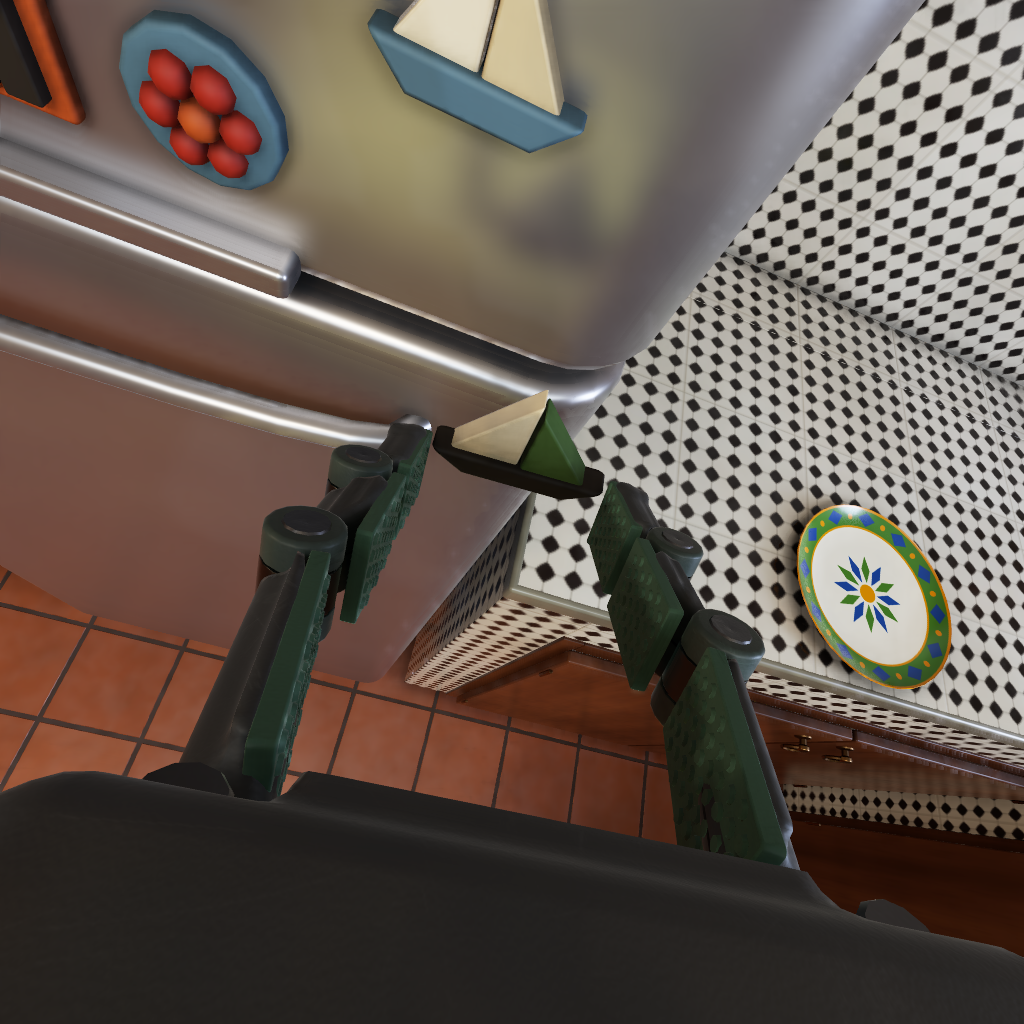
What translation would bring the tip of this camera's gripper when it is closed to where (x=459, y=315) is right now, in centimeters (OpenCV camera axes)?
(-2.1, -7.7, 4.7)

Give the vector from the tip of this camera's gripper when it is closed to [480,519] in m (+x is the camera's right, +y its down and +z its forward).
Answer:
(-0.022, 0.005, 0.217)

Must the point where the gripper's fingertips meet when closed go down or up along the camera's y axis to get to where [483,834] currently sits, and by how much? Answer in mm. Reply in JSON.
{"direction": "down", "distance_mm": 28}

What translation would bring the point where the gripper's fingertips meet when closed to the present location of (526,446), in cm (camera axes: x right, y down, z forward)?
(0.5, -2.2, 1.2)

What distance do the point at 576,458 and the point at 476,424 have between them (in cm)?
3.4

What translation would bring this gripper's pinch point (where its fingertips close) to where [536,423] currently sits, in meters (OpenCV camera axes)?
(0.007, -0.026, -0.008)

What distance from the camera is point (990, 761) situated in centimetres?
86.0

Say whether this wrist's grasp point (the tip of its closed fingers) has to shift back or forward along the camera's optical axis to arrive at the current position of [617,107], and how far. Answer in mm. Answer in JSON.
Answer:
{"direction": "back", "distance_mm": 28}

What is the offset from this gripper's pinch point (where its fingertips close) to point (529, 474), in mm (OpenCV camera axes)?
(6, -13, 15)

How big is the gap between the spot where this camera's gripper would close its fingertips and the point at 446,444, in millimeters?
33

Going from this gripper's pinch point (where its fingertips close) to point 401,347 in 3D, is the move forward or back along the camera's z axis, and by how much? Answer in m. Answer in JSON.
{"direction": "forward", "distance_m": 0.074}

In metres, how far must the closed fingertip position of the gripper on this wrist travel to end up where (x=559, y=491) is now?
0.026

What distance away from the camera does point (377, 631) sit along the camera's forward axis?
76.7 cm

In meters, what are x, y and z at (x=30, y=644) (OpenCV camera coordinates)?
(-1.038, 0.286, 1.201)

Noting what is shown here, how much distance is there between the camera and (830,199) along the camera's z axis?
32.32 inches

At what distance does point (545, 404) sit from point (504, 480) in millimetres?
41

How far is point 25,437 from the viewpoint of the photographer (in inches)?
16.09

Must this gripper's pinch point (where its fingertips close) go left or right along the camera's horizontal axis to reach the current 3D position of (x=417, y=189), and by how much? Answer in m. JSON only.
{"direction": "left", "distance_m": 0.030}

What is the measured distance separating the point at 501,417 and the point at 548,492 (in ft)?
0.116

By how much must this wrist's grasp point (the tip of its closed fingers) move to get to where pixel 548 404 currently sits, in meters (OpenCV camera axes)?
(0.010, -0.032, -0.010)
